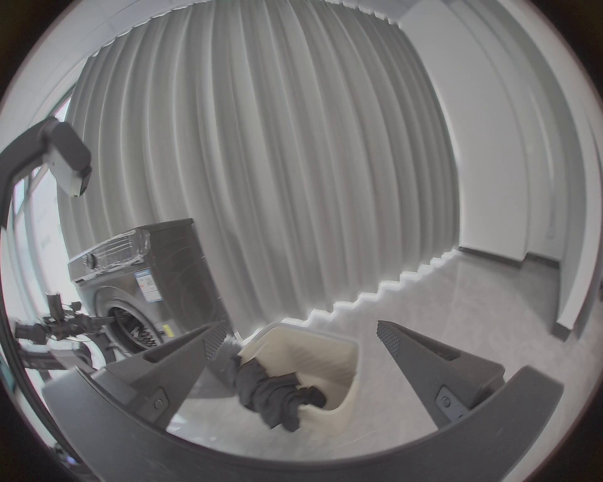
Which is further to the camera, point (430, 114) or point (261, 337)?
point (430, 114)

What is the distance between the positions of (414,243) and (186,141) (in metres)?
1.68

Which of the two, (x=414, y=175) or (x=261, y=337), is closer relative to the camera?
(x=261, y=337)

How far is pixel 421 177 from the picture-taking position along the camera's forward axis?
1.06m

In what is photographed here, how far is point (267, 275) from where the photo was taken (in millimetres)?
979

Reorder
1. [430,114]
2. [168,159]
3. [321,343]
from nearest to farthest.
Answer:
[321,343]
[168,159]
[430,114]

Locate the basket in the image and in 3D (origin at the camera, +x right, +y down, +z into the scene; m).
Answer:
(342,370), at (0.161, 0.509, 0.524)

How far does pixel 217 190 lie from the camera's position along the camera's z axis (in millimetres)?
800

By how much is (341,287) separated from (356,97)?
1306 millimetres

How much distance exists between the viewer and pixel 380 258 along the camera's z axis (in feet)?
3.65

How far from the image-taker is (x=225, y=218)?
83.4 cm

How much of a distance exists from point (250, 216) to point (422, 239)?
134.6 centimetres

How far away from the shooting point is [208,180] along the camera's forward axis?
2.592 ft

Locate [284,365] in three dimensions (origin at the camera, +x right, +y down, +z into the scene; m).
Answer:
(-0.077, 0.567, 0.628)

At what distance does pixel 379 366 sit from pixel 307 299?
1.912 feet

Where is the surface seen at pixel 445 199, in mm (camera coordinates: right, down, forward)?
(1350, -385, 1196)

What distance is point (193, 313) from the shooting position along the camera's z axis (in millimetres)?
541

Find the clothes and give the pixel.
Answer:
(270, 396)

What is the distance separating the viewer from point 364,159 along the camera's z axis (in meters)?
0.91
